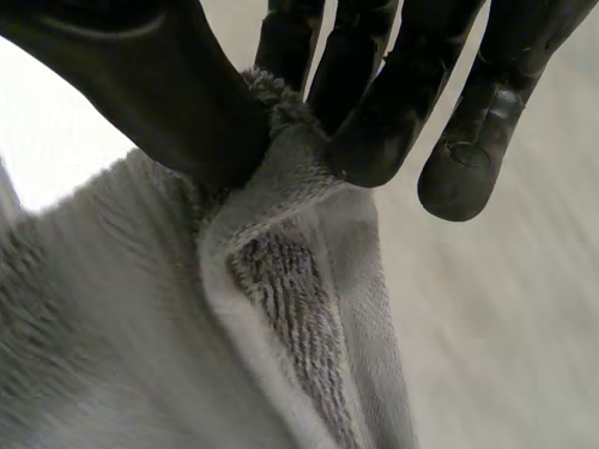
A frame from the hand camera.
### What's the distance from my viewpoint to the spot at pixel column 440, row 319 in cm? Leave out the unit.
57.5

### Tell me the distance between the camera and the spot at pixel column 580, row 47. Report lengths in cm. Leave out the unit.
49.5

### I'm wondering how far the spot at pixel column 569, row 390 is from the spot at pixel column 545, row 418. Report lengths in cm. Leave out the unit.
4.3

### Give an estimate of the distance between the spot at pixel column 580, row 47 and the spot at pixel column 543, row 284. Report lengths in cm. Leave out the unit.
26.0

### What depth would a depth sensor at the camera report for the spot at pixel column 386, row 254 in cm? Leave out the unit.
59.6

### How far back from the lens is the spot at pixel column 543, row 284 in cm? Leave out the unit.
52.6

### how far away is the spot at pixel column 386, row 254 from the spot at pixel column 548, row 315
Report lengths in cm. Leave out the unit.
19.5

